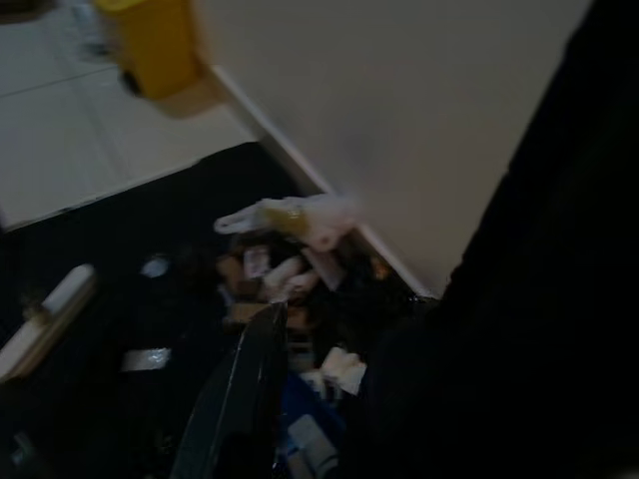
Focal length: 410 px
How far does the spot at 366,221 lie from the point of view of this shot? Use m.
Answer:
Approx. 0.751 m
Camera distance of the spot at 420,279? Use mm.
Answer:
Approx. 682 mm
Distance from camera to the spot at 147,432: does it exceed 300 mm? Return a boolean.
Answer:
True
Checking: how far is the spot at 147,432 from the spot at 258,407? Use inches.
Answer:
Approx. 25.8 in
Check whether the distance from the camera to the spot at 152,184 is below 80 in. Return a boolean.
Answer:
True
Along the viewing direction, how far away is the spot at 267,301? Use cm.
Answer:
Approx. 70.6 cm
